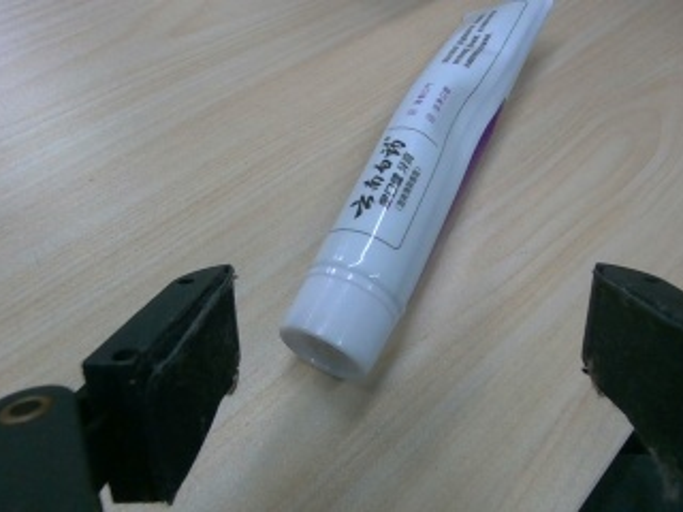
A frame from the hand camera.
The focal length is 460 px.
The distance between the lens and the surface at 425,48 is 22.1 cm.
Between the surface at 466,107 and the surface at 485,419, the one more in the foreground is the surface at 485,419.
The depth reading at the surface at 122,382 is 6.3 cm.
